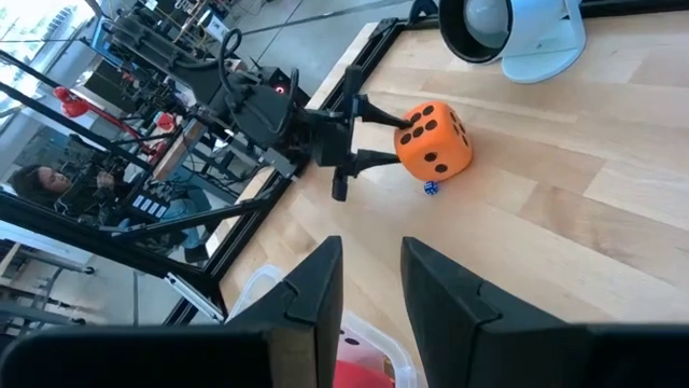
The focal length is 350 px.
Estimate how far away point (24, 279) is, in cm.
444.7
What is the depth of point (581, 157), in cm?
37.6
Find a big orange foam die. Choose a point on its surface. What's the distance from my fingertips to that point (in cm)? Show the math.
Where the fingertips would meet: pixel (377, 251), depth ~ 10.9 cm
Big orange foam die: pixel (434, 151), depth ~ 44.6 cm
Forward = object depth - fingertip depth = 44.6 - 10.9 = 33.7 cm
Right of the fingertips ~ 10.6 cm
Down from the fingertips ~ -7.0 cm
Straight-line distance = sqrt(forward**2 + right**2 + down**2) = sqrt(33.7**2 + 10.6**2 + (-7.0)**2) = 36.0 cm
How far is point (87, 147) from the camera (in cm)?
182.1
